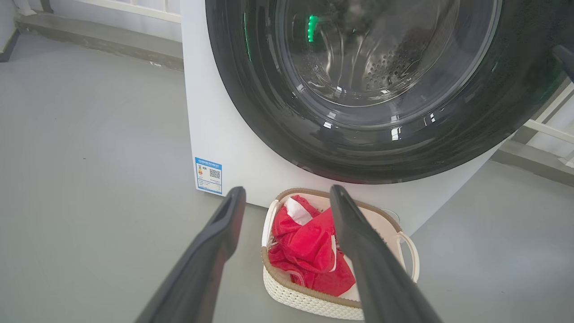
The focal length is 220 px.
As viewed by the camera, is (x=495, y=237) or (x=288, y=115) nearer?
(x=288, y=115)

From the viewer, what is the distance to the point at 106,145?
2.291 feet

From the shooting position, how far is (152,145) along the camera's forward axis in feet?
2.429

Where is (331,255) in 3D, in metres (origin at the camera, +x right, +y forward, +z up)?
(0.081, 0.403, -0.186)

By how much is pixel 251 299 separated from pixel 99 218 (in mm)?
411

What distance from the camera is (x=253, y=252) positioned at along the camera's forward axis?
522 mm

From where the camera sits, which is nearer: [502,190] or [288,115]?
[288,115]

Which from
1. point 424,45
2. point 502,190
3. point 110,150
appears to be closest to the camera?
point 424,45

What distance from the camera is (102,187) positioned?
575mm

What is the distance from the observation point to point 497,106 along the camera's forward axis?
0.303m

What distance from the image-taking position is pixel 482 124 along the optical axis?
32.2cm

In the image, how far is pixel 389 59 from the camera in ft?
1.196

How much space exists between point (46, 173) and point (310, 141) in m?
0.734

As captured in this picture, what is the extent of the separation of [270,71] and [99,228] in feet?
1.736

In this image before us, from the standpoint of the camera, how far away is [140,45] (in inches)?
45.99

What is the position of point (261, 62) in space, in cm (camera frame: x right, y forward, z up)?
(-4.3, 35.7, 15.3)

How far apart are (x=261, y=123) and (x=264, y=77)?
80mm

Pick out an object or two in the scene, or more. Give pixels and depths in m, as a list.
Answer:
- blue QR label (209, 175): 0.569 m
- basket (291, 294): 0.367 m
- floor (89, 179): 0.586 m
- washer (215, 125): 0.468 m
